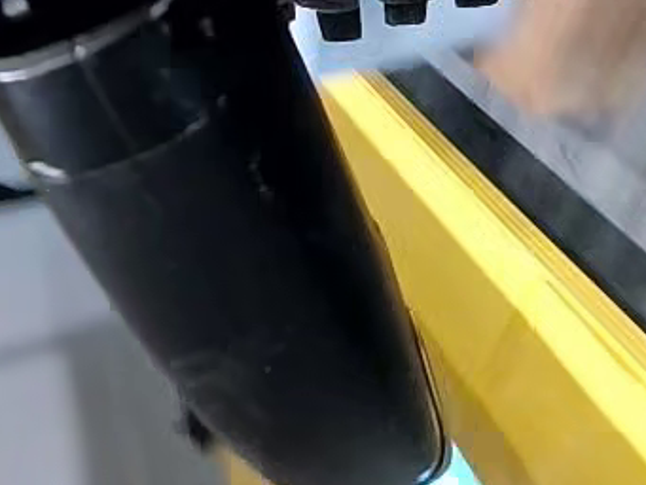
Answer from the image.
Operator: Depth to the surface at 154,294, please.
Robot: Approximately 6.9 cm.
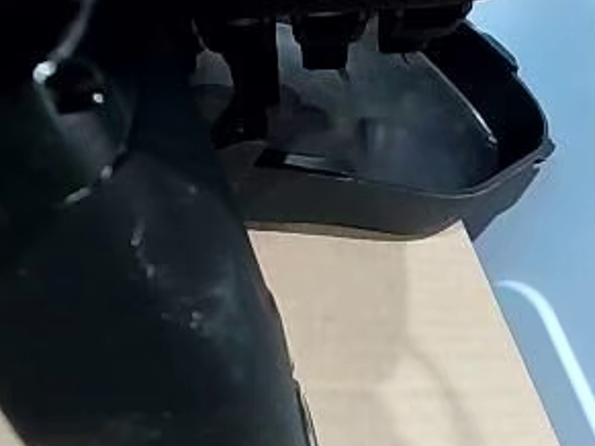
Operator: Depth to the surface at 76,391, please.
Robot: Approximately 6.8 cm.
